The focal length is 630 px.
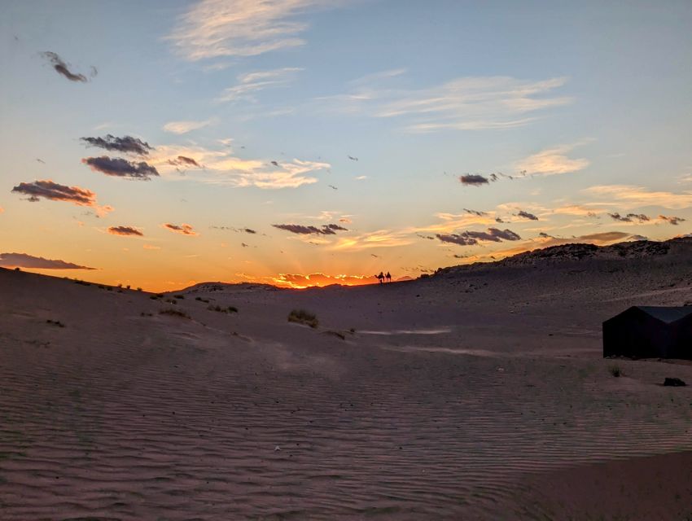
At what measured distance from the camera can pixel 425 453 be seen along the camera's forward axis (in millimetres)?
9172

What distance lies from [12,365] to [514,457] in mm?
9685

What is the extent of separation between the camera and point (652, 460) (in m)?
8.91

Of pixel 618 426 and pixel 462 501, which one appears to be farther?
pixel 618 426

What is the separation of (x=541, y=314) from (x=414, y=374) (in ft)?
149

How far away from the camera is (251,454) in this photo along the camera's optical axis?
336 inches

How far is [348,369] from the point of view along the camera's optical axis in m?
19.6

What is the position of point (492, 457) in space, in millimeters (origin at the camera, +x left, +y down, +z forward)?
(-2087, 2820, 8969)

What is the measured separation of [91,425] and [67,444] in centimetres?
113

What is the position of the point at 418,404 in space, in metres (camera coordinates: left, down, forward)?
(-1.58, 3.15, 13.77)

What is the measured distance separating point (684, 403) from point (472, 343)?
878 inches

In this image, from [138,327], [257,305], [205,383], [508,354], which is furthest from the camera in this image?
[257,305]

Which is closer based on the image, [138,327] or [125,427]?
[125,427]

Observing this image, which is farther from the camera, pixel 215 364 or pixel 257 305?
pixel 257 305

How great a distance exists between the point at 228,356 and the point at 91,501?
508 inches

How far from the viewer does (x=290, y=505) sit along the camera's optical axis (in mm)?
6516

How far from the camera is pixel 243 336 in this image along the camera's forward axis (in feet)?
82.6

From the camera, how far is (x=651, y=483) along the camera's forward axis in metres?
8.02

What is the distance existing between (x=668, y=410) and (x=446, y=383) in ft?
18.5

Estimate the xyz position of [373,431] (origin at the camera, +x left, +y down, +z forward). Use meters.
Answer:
(-0.46, 2.90, 10.70)

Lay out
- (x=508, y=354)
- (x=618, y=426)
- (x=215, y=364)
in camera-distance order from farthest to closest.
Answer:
(x=508, y=354) > (x=215, y=364) > (x=618, y=426)

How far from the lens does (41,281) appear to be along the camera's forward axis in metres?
26.0

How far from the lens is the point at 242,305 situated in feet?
173
